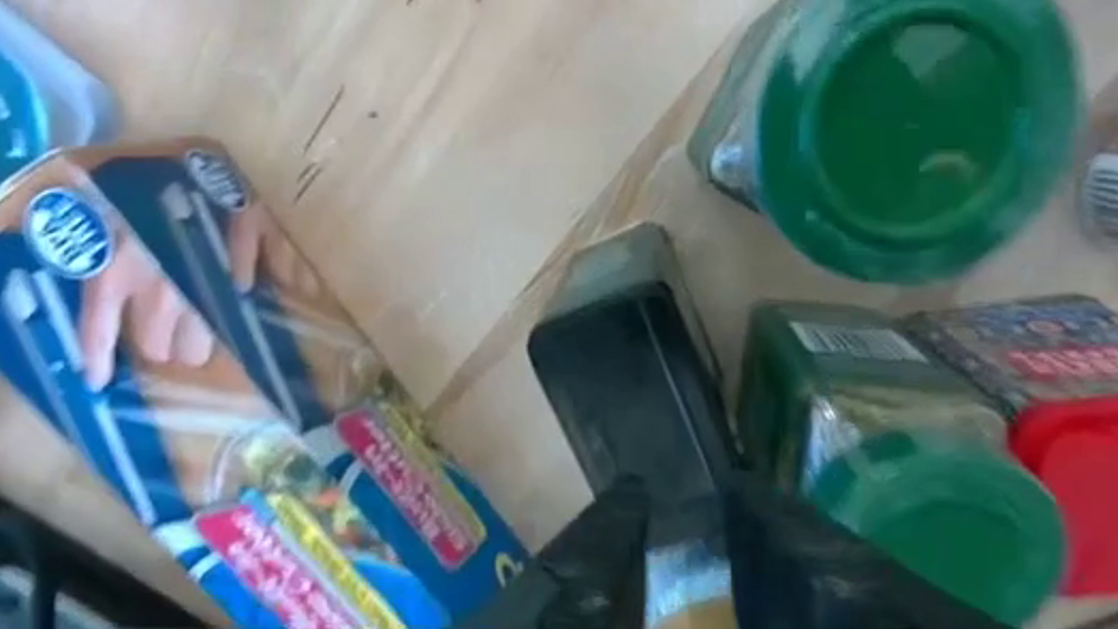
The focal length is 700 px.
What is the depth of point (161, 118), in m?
0.204
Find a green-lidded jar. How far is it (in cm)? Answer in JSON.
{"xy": [890, 127], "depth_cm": 9.5}
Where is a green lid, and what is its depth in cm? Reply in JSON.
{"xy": [937, 497], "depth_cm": 11.5}
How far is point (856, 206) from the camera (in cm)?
10.0
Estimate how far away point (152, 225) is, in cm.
16.3
